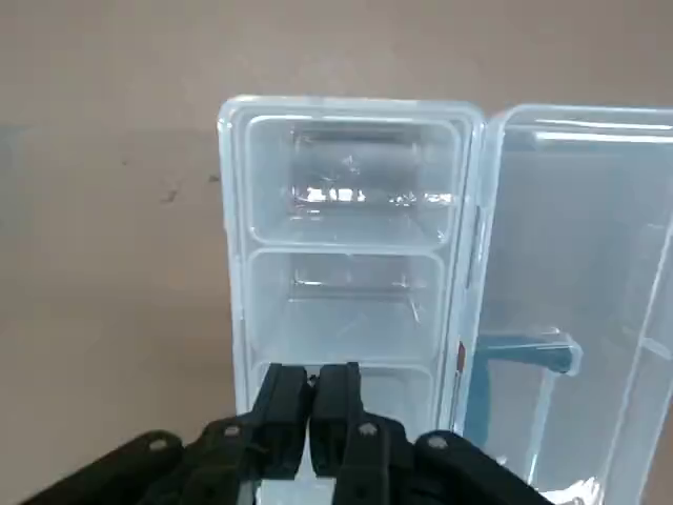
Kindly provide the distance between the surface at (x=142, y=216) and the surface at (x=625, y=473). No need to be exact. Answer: approx. 0.35 m
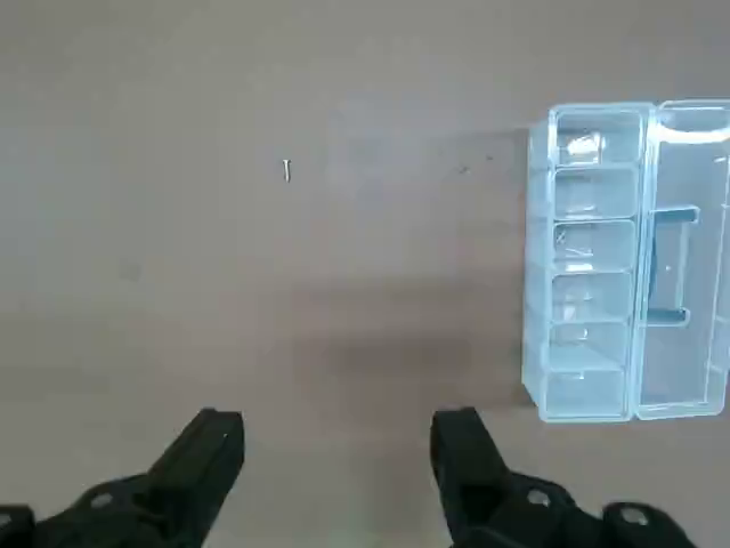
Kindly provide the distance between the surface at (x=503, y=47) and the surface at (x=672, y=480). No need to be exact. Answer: approx. 0.64 m
